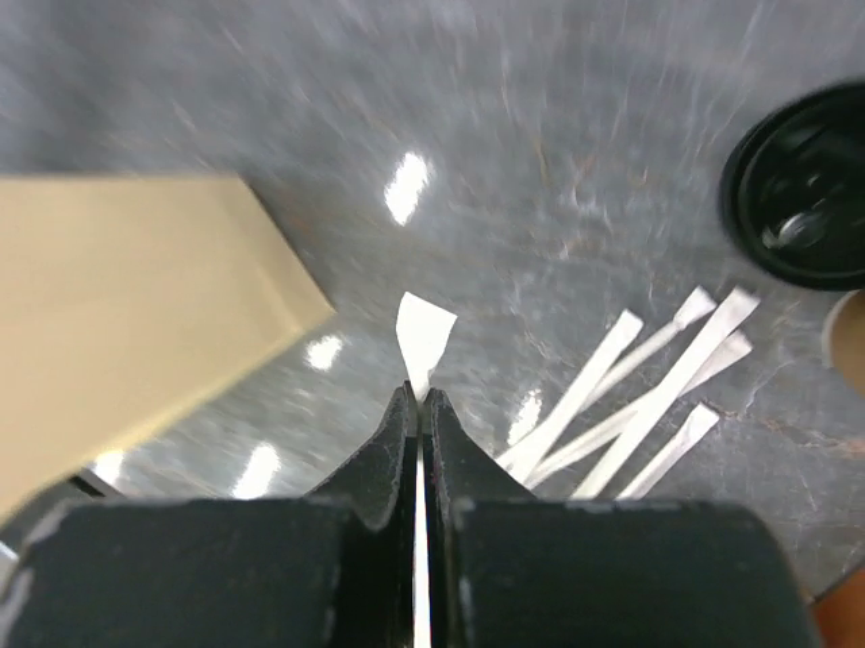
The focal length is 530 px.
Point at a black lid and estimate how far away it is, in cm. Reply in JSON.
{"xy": [794, 176], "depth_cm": 24.6}
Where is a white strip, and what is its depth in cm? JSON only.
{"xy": [739, 304], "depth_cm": 29.0}
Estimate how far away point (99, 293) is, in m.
0.215
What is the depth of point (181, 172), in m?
0.374
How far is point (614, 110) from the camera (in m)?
0.291
